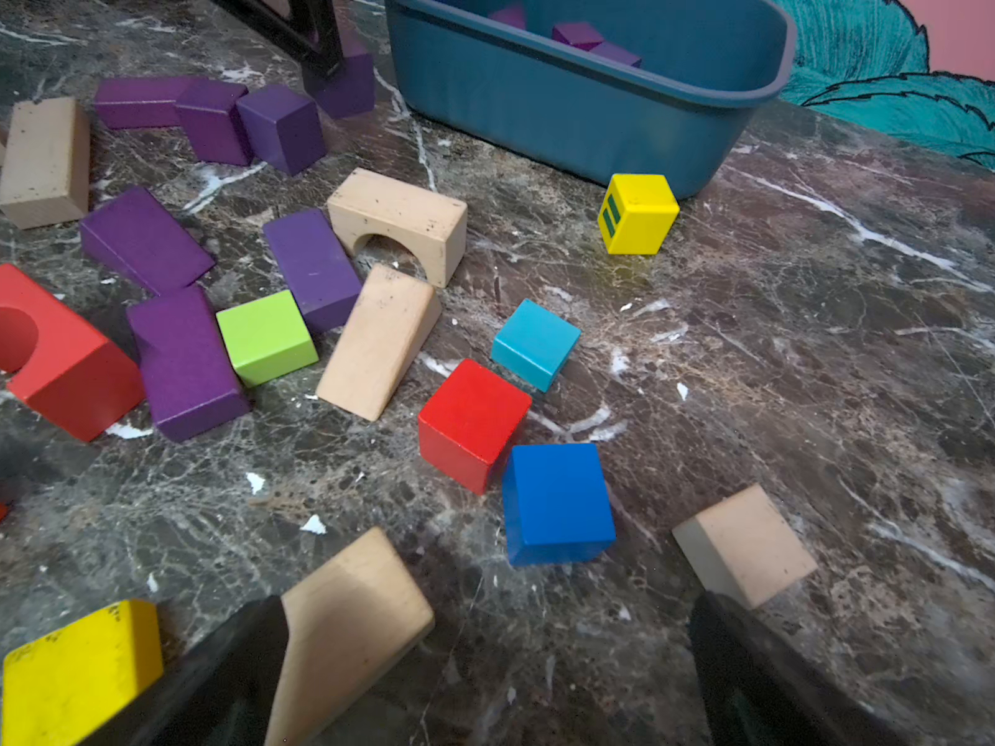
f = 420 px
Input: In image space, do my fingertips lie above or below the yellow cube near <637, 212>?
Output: below
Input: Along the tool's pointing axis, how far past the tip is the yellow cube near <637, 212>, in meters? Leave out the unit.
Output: 0.165
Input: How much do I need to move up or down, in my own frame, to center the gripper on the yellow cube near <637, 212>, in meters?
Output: up 0.065
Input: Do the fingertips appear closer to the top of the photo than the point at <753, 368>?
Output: no
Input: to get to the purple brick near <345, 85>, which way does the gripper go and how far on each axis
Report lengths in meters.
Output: left 0.080, then up 0.123, then forward 0.222
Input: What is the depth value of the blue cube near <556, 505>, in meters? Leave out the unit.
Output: 0.130
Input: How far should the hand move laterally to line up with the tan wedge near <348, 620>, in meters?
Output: left 0.036
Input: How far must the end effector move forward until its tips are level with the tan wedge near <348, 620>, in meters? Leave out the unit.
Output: 0.010
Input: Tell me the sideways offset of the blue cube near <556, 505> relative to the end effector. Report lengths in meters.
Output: right 0.022
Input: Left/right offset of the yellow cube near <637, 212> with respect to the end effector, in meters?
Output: right 0.078
